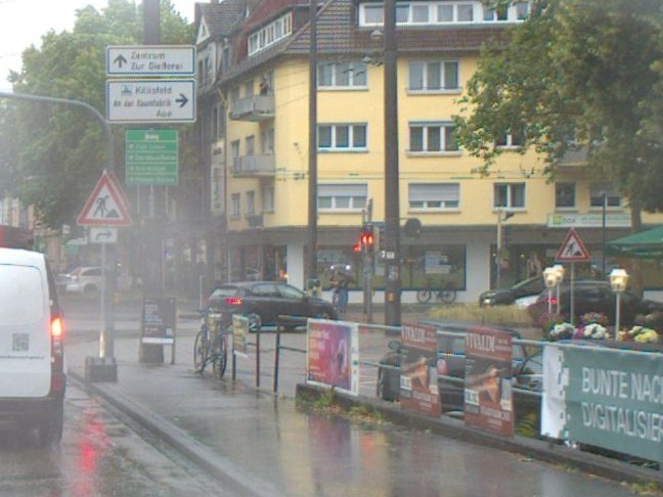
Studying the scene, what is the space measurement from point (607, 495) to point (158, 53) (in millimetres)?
20986

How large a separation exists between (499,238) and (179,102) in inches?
1886

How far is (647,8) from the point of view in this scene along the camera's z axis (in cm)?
3715

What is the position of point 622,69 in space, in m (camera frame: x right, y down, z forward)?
(6.59, -3.92, 39.20)

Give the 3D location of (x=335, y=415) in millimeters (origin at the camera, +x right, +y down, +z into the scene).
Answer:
(36, 1872, 19605)

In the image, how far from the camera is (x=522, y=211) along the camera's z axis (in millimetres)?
78964

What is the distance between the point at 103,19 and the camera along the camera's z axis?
32.1 meters

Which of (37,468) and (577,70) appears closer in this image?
(37,468)

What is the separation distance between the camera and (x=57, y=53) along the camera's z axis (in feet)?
105

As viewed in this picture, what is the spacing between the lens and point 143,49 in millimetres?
32254

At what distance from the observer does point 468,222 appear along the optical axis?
7899 cm

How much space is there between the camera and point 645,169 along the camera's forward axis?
3870 centimetres

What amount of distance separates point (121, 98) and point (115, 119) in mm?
388

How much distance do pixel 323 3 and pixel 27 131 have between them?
6.25m

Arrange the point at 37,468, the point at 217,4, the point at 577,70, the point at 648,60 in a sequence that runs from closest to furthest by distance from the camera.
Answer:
the point at 37,468 < the point at 217,4 < the point at 648,60 < the point at 577,70

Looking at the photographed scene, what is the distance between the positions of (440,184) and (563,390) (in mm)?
65693

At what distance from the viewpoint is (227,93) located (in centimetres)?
3245

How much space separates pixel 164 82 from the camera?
3233 cm

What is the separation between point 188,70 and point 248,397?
20.4 feet

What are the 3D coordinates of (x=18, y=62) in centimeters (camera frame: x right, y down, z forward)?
(-609, -348, 3192)

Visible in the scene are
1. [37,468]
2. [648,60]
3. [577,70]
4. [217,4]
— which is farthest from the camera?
[577,70]

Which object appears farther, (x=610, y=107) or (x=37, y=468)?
(x=610, y=107)
